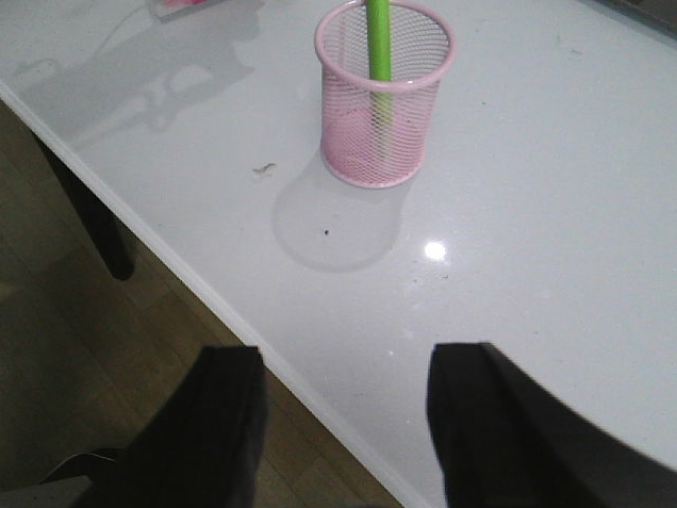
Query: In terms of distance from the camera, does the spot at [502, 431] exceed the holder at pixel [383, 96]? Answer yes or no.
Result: No
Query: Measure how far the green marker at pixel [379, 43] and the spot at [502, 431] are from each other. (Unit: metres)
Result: 0.310 metres
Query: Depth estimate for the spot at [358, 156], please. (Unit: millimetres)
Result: Close to 366 millimetres.
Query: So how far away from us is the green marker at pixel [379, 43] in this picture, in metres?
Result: 0.346 metres from the camera.
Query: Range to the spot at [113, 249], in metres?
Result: About 1.109 metres from the camera.
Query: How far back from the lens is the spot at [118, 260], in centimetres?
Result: Roughly 115.1 centimetres.
